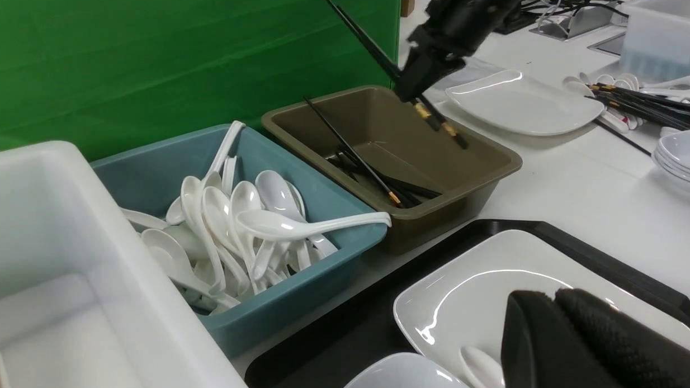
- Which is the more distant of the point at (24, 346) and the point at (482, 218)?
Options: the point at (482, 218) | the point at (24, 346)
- the point at (482, 218)
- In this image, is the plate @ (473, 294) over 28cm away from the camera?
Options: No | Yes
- Yes
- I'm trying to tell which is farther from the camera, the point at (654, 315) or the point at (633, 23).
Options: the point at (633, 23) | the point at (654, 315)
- the point at (633, 23)
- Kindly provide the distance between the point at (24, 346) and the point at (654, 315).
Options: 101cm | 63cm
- 63cm
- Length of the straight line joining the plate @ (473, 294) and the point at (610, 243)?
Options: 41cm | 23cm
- 23cm
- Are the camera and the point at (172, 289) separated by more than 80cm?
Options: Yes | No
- No
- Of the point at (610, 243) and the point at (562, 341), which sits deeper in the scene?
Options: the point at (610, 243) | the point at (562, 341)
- the point at (610, 243)
